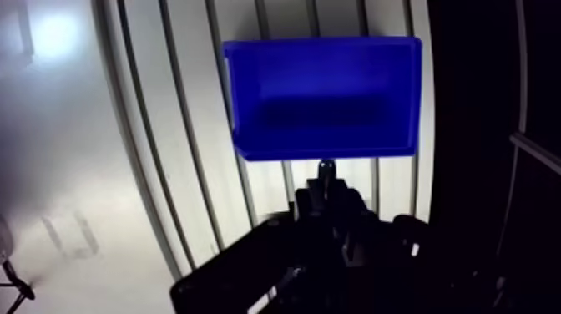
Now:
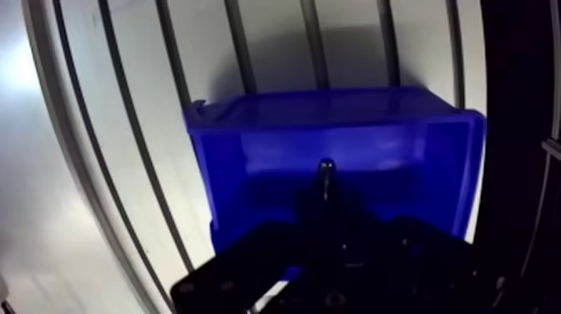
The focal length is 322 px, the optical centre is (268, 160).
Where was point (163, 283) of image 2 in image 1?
[178, 209]
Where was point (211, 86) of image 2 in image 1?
[236, 33]
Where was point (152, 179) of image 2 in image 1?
[181, 107]
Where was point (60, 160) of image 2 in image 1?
[101, 95]
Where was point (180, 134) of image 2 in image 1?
[210, 68]
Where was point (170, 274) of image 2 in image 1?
[186, 198]
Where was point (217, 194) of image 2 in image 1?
[241, 104]
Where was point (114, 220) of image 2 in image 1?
[142, 149]
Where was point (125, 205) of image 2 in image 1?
[155, 133]
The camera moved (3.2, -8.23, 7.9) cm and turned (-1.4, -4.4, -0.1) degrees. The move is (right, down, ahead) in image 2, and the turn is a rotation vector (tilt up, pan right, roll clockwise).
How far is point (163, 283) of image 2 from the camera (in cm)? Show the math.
Same point in image 1: (178, 209)
Lens distortion: too large to triangulate
Depth by eye ≈ 31.7 cm
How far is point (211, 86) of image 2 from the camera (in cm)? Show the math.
Same point in image 1: (236, 33)
Lens distortion: too large to triangulate
Depth by eye ≈ 22.2 cm
